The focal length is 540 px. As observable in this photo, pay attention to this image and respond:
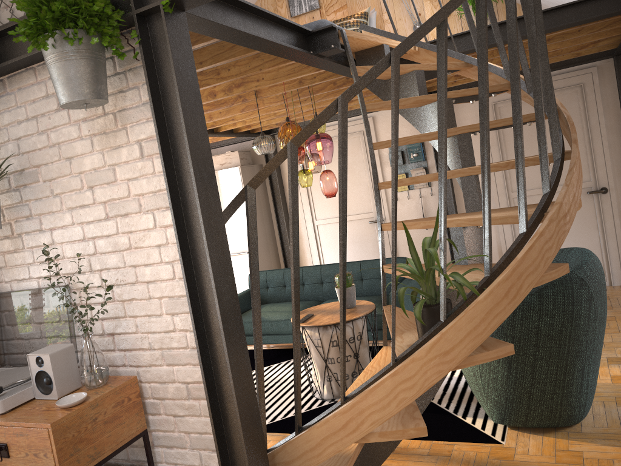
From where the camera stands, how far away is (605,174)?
561 cm

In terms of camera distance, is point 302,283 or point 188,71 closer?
point 188,71

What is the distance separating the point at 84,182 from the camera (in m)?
2.30

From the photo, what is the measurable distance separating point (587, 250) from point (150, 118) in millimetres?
2564

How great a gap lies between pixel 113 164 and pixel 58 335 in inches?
33.6

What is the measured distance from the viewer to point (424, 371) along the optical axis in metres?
1.99

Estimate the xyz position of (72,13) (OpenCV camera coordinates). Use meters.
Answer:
(-0.83, -0.69, 1.88)

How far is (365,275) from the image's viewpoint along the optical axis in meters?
5.33

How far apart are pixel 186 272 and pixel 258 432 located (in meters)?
0.68

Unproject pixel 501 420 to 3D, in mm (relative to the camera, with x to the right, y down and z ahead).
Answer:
(1121, 1233, 3148)

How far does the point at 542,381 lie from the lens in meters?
2.96

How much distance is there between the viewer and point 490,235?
82.3 inches

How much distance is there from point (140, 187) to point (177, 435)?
104 cm

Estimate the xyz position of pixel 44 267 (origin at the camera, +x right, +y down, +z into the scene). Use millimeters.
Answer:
(-1221, 265, 2468)

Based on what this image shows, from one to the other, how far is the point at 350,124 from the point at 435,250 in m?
4.79

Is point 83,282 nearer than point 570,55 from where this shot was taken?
Yes

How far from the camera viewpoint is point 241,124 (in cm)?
590

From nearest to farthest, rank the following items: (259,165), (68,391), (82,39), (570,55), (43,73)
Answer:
(82,39), (68,391), (43,73), (570,55), (259,165)

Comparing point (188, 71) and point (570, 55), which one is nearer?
point (188, 71)

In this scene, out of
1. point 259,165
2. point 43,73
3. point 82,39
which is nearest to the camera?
point 82,39

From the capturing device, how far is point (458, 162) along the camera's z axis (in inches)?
121

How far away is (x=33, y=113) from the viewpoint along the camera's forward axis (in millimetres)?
2376

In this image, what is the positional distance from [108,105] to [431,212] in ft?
15.9
